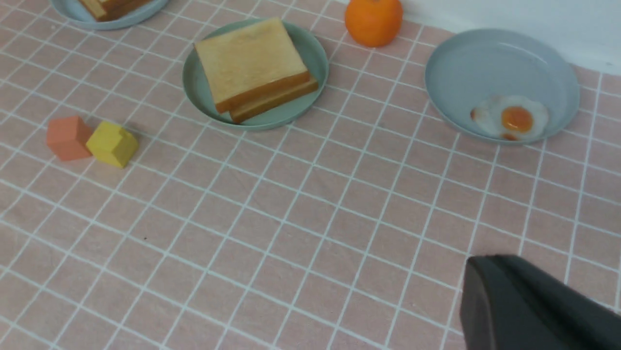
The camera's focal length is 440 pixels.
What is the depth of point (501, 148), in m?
0.518
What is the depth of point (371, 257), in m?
0.454
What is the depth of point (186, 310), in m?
0.432
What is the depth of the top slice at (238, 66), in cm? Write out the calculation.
Real span ~ 11.3 cm
Endpoints: (207, 78), (294, 46)
Apparent span = sqrt((294 - 207)**2 + (78 - 46)**2) = 93 px
Depth = focal length * real span / apparent span = 440 * 11.3 / 93 = 53.5 cm
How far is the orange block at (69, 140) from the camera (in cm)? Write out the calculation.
Real span ~ 4.8 cm
Endpoints: (66, 117), (72, 159)
Apparent span = sqrt((72 - 66)**2 + (159 - 117)**2) = 42 px
Depth = focal length * real span / apparent span = 440 * 4.8 / 42 = 50.3 cm
